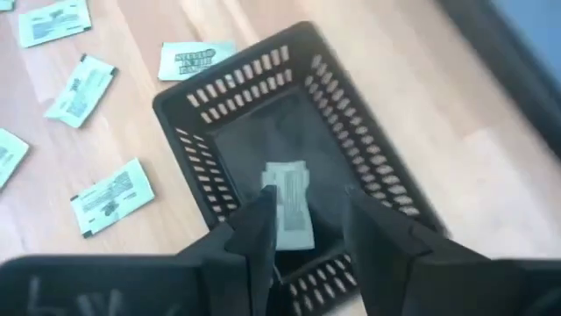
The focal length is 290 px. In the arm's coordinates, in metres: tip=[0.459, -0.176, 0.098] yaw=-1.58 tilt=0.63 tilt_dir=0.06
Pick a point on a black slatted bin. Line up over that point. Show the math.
Black slatted bin: pixel (272, 108)
Spot straight below the gripper: (301, 220)
Offset right in the image: about -0.022 m
Offset up in the image: about 0.085 m
Image right, in the arm's axes = (cos(yaw), sin(yaw)) = (cos(-1.58), sin(-1.58)) = (-0.009, -1.000)
Image up, in the arm's axes = (-sin(yaw), cos(yaw)) = (1.000, -0.009)
Move = offset right * image right + offset up * image up = -0.022 * (-0.009, -1.000) + 0.085 * (1.000, -0.009) = (0.085, 0.021) m
Goal = tip + move = (0.459, -0.176) + (0.085, 0.021) = (0.544, -0.155) m
Distance to move = sqrt(0.085^2 + 0.021^2) = 0.088 m
Lined up to begin with (within 0.02 m)? 0.088 >= 0.02, so no
